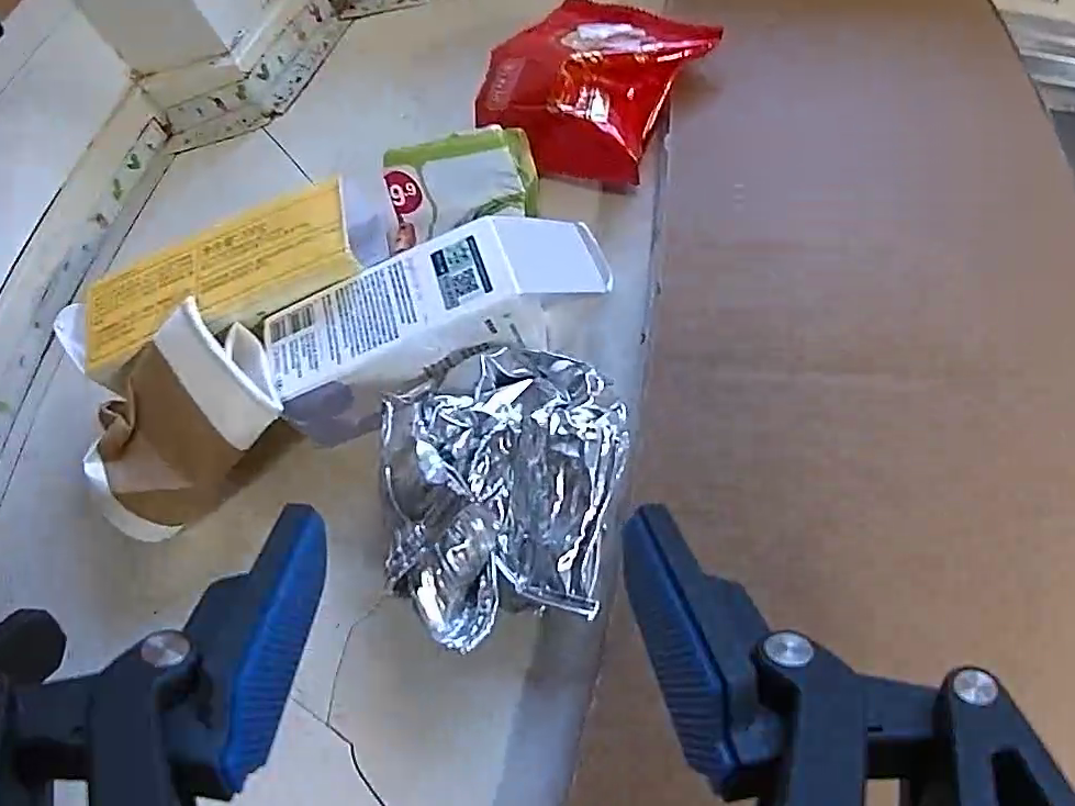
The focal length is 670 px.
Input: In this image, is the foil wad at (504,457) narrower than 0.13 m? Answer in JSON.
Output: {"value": true}
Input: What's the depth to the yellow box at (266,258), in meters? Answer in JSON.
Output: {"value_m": 0.214}
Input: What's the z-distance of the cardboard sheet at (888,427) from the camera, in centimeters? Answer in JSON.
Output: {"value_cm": 15.8}
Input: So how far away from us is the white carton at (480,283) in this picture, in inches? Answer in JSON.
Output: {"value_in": 7.7}
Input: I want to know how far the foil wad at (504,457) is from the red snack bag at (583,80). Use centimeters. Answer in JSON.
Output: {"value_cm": 14.5}
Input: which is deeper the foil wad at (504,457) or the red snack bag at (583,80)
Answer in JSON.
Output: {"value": "red snack bag"}
